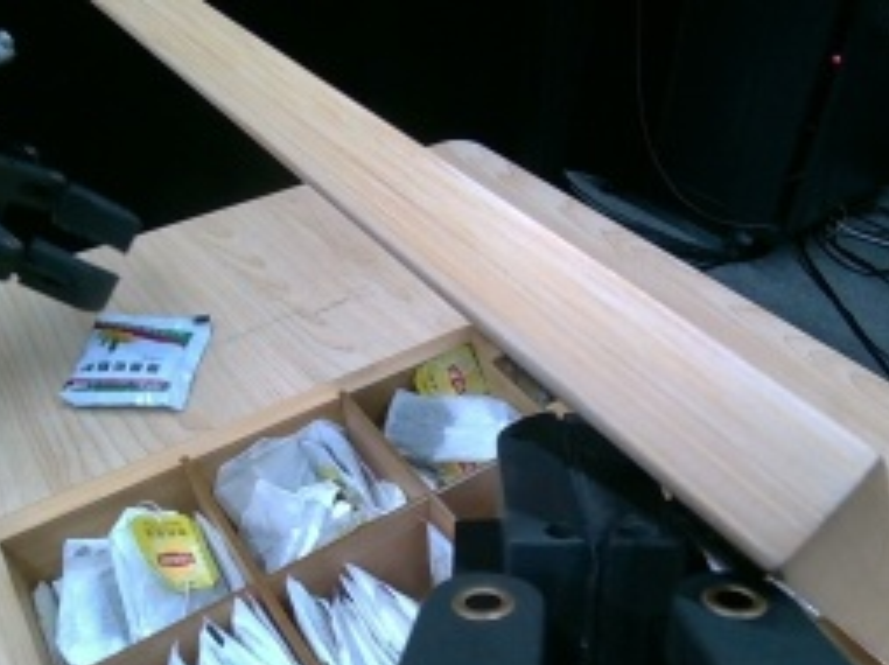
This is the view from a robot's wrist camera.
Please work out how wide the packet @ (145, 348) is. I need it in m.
0.065 meters
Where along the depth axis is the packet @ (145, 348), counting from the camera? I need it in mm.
442 millimeters
